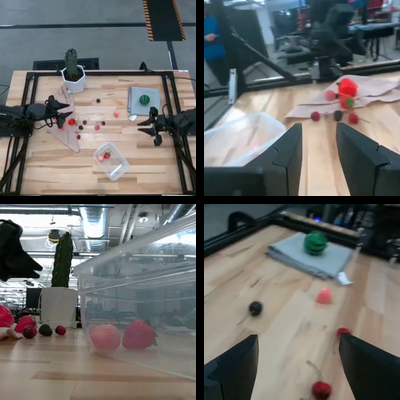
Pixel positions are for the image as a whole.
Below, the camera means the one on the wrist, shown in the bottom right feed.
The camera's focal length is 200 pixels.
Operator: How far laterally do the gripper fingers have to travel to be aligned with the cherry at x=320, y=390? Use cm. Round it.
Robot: Around 4 centimeters right.
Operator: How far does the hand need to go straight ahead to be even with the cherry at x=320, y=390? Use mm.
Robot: I'd say 86 millimeters.
